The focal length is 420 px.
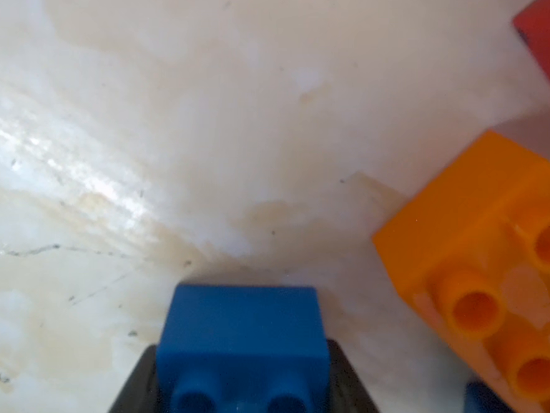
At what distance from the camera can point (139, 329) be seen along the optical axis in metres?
0.103

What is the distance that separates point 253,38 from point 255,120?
1.5 centimetres

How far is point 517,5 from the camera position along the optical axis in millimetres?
78

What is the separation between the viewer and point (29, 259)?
9.6 centimetres

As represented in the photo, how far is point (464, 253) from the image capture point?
0.076 m

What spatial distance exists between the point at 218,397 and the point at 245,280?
25mm

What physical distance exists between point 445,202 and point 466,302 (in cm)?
1.6

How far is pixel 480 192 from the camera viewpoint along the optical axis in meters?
0.077

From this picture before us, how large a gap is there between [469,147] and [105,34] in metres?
0.076

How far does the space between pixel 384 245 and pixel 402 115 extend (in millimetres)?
25

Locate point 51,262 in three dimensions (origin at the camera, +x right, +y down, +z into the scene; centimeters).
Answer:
(-5.2, 1.1, 9.6)

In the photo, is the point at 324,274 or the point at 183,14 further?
the point at 324,274

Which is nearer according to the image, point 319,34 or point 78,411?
point 319,34

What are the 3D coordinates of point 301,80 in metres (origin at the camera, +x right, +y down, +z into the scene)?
(0.005, -0.024, 0.082)

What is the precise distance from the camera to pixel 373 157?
88 millimetres

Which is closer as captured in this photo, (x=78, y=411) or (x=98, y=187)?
(x=98, y=187)

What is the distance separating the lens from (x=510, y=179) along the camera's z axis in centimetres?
7.3

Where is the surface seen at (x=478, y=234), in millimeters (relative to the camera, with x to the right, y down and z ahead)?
(34, 4, 74)

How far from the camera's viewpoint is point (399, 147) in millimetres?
88

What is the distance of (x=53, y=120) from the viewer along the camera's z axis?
0.084 meters

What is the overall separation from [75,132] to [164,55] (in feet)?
0.082
